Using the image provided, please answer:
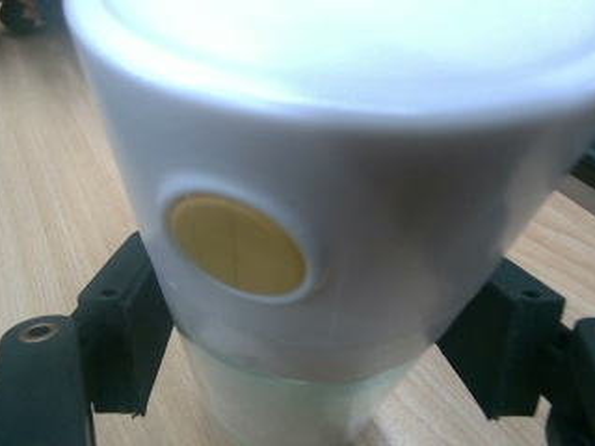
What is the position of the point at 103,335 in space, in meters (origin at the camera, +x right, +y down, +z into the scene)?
(-0.033, 0.019, 0.065)

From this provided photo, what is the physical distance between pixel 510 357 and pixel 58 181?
0.733 ft

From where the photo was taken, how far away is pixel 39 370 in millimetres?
51

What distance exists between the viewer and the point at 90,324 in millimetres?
65

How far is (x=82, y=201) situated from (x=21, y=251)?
39mm

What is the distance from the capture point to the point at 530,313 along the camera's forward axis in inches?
2.76

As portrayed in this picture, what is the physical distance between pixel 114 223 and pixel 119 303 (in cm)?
14.6

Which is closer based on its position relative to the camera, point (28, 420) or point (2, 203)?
point (28, 420)

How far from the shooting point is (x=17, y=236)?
0.605 ft

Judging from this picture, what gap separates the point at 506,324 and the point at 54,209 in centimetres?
20.5

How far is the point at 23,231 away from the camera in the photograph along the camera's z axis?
0.612 feet

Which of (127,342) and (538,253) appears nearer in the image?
(127,342)

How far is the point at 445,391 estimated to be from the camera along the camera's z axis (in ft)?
0.46

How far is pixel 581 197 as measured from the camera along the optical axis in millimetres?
209

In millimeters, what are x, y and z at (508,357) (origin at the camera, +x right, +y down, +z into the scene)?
(36, 23, 73)

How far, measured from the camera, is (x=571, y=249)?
0.19m

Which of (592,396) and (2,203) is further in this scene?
(2,203)
